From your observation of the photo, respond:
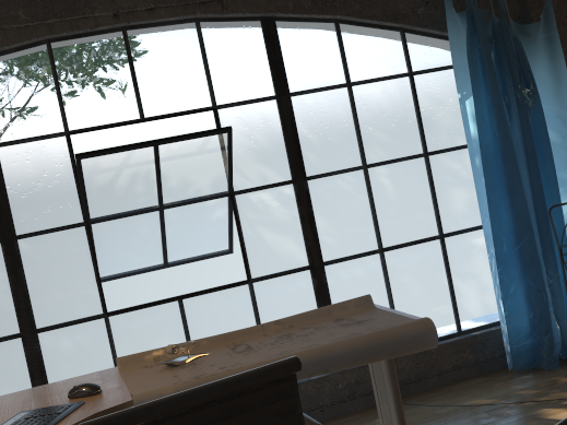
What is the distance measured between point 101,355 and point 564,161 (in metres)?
13.7

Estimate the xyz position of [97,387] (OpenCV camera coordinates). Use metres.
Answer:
(-0.52, 0.49, 2.76)

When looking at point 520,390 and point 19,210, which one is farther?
point 19,210

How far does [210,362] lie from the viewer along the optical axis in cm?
288

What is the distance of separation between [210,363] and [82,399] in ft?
1.22

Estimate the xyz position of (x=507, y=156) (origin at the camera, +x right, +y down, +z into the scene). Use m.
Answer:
(1.10, -0.27, 4.65)

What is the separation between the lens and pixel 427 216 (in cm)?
1545

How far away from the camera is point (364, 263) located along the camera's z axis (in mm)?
15680

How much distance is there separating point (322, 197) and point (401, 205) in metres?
1.54

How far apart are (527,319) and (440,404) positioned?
2.12 feet

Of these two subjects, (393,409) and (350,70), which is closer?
(393,409)

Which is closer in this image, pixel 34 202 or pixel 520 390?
pixel 520 390

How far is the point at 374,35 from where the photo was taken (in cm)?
2201

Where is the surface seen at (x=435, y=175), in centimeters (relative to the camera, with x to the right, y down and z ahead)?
(251, -61, 1574)

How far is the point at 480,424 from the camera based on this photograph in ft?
13.5

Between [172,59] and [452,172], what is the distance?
6.36 m

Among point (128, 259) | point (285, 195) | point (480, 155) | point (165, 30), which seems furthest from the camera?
point (165, 30)

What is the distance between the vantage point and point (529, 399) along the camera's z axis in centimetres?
430

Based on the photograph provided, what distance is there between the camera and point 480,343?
4.88m

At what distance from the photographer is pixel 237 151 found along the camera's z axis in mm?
17805

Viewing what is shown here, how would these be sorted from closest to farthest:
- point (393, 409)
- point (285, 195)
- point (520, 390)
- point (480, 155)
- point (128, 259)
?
1. point (393, 409)
2. point (520, 390)
3. point (480, 155)
4. point (285, 195)
5. point (128, 259)

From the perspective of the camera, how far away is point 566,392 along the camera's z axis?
14.0 ft

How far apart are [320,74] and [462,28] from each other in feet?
42.7
